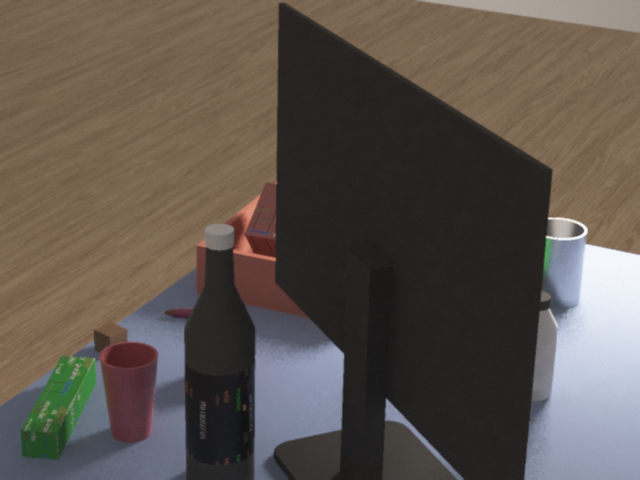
Prompt: please estimate depth for the cube at <109, 336>
Tell me briefly.
Response: The camera is separated from the cube at <109, 336> by 190cm.

Prompt: What depth would a depth sensor at the camera report for the bottle at <219, 371>? Answer in a sentence.
Response: The distance between the lens and the bottle at <219, 371> is 157cm.

Prompt: what depth is the spot at <177, 381> at
Answer in a sentence.
Response: From where the picture was taken, the spot at <177, 381> is about 186cm away.

Prompt: Estimate the distance between the camera and the spot at <106, 368>. Tell me briefly.
Response: The spot at <106, 368> appears at a camera distance of 168cm.

